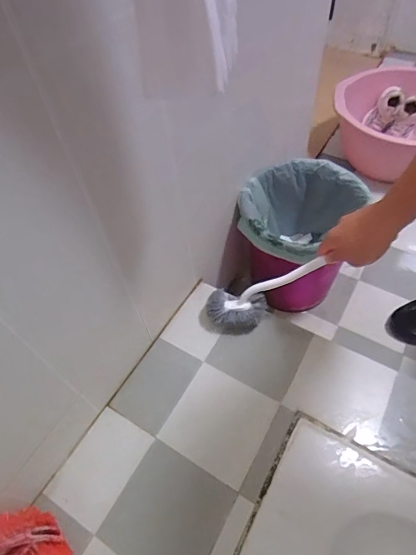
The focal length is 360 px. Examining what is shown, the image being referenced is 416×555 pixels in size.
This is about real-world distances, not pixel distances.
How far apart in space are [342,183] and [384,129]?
621 mm

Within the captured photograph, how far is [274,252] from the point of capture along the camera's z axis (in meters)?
0.71

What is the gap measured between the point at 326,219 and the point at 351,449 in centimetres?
50.4

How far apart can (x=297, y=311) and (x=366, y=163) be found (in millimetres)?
656

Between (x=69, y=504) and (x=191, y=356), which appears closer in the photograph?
(x=69, y=504)

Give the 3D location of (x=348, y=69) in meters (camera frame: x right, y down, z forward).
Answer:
(0.671, -0.989, 1.736)

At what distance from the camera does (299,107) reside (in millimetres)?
962

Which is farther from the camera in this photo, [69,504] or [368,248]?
[69,504]

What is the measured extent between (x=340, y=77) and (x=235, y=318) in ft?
5.32

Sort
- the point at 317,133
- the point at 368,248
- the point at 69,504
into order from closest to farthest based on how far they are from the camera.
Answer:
the point at 368,248
the point at 69,504
the point at 317,133

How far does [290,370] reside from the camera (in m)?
0.65

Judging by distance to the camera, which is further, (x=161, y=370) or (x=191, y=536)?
(x=161, y=370)

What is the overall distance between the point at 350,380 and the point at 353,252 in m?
0.24

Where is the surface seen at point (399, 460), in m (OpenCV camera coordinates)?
(0.289, 0.276, 0.551)

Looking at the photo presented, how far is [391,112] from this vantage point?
1.24 metres

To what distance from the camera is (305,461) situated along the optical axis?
0.56m

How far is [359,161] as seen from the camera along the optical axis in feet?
4.06

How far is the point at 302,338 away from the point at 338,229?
0.24 meters

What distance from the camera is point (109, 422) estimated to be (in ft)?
2.01

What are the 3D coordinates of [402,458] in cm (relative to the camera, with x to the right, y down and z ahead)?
(29.4, 27.4, 55.2)

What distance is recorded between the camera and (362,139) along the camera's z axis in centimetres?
120.8

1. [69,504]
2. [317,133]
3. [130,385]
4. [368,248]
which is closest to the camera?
[368,248]

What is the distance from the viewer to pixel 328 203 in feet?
2.75
